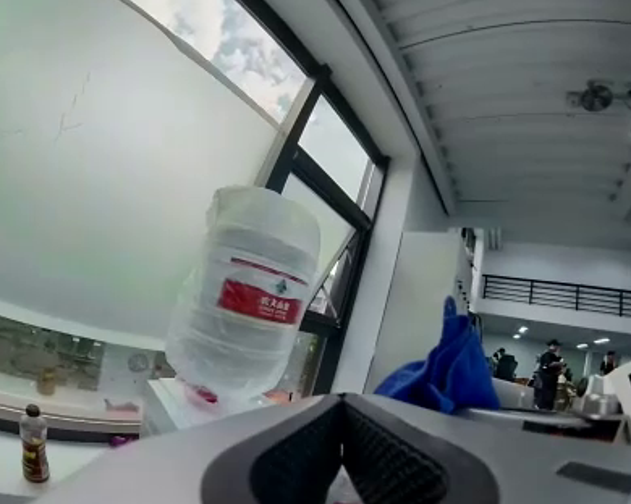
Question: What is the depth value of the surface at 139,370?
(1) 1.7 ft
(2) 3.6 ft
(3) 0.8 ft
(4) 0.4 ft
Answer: 2

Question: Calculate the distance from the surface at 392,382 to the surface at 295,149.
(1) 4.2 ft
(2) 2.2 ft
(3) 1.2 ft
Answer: 1

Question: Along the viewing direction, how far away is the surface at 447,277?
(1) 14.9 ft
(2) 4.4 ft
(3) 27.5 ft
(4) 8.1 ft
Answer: 2

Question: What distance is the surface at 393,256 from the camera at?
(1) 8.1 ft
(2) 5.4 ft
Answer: 2

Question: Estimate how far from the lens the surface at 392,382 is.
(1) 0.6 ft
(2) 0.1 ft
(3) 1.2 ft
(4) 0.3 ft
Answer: 1

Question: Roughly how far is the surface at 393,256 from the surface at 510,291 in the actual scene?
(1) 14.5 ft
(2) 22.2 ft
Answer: 2

